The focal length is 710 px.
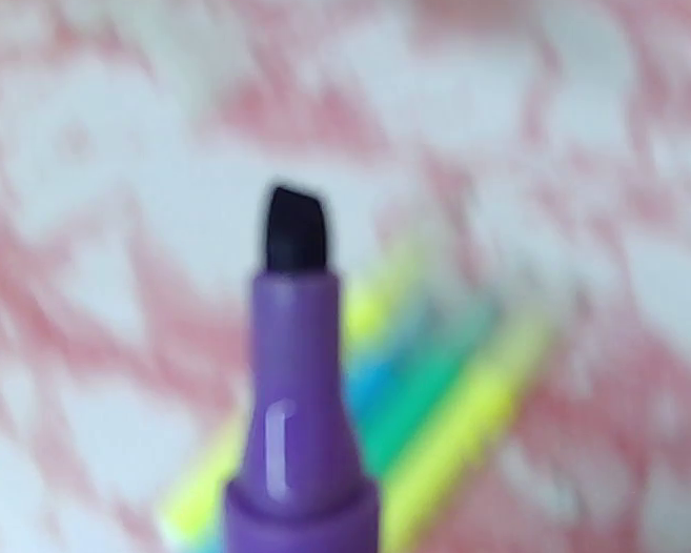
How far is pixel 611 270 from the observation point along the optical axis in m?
0.211

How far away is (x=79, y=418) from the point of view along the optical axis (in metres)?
0.234

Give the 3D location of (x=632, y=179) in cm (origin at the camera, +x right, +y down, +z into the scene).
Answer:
(9.8, -3.4, 22.4)

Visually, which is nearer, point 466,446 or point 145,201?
point 466,446

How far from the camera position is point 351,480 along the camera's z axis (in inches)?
2.17

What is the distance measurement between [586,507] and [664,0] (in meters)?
0.208

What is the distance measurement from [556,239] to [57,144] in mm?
223

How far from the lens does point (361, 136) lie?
0.259m

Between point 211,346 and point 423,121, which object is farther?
point 423,121

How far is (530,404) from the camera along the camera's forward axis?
7.85 inches

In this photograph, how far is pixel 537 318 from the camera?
211mm

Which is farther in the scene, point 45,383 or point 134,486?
point 45,383

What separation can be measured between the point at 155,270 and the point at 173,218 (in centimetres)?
2.3

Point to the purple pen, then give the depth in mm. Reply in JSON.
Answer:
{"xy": [300, 480], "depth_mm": 53}

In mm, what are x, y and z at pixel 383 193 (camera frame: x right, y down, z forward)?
(13, -29, 245)

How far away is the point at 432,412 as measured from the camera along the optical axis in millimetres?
194

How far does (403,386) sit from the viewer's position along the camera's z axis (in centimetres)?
20.0

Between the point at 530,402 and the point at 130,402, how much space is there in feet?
0.435
